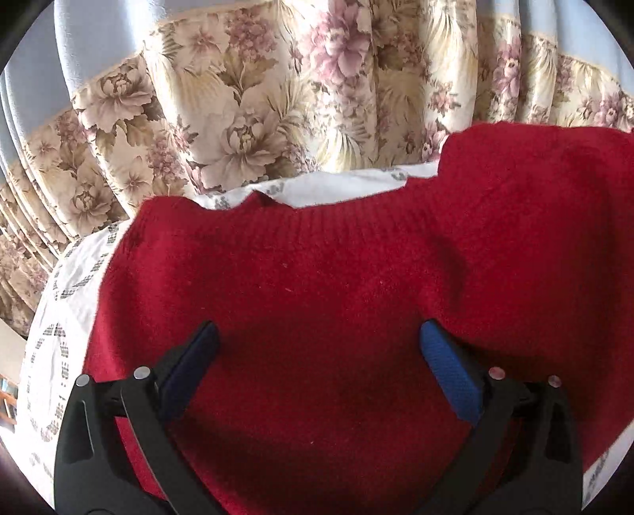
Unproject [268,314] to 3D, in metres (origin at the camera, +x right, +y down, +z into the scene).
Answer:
(-0.025, 0.031, 0.121)

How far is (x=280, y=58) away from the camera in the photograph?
0.292 metres

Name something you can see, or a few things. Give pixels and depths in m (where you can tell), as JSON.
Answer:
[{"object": "small red knitted sweater", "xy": [317, 285], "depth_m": 0.131}, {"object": "white patterned cloth", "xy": [71, 293]}]

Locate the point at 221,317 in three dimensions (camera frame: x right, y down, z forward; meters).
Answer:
(-0.050, 0.034, 0.119)

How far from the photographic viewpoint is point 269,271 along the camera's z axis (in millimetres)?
138

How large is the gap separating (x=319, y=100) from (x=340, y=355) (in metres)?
0.322

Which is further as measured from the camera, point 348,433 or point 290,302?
point 290,302

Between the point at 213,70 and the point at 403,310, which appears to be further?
the point at 213,70

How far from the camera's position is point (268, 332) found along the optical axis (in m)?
0.115

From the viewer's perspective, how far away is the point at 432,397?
0.088 m

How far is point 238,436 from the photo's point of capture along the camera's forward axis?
8.4 centimetres

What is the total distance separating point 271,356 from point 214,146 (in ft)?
1.090

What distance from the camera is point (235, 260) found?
0.469 feet

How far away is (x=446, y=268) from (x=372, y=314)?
0.046m

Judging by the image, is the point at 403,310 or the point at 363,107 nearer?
the point at 403,310

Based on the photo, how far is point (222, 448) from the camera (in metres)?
0.081

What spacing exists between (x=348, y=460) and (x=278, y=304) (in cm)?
8.7

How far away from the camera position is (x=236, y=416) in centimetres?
8.9
